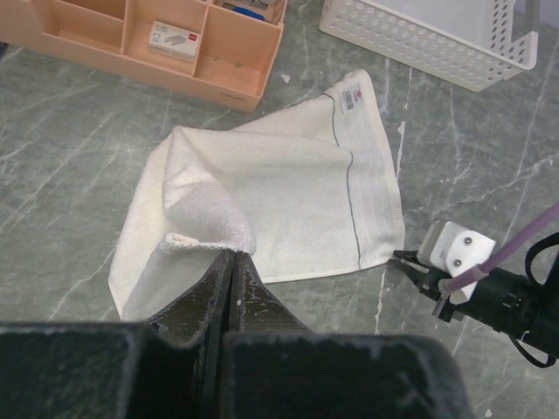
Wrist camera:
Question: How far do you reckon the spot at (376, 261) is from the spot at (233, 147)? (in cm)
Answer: 23.0 cm

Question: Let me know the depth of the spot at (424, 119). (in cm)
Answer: 55.5 cm

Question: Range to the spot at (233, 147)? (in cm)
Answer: 44.4 cm

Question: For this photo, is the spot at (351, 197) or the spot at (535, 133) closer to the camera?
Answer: the spot at (351, 197)

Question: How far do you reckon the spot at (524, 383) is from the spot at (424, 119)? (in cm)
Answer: 38.1 cm

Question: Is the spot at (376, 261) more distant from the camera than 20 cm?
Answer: yes

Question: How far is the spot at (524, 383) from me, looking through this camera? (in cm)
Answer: 51.6 cm

